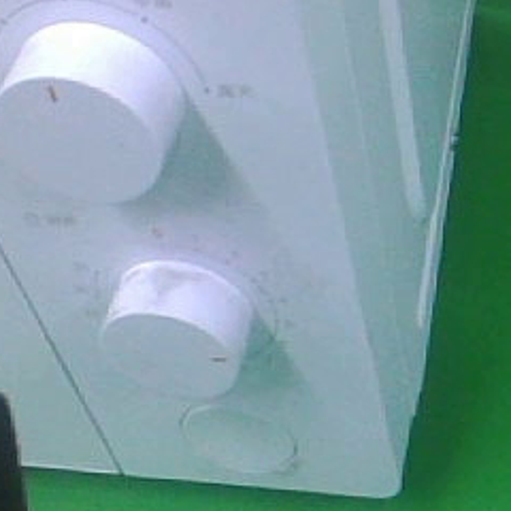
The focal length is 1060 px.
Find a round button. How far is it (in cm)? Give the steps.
Pixel: (86, 111)
Endpoints: (8, 71), (166, 150)
Span in pixels = sqrt((166 - 8)**2 + (150 - 71)**2) = 177 px
True span ~ 3.4 cm
Depth = focal length * true span / span in pixels = 1060 * 3.4 / 177 = 20.4 cm
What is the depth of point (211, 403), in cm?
30.5
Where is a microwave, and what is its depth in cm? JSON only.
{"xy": [52, 20], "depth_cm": 21.1}
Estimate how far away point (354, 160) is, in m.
0.249
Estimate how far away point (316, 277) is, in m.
0.256
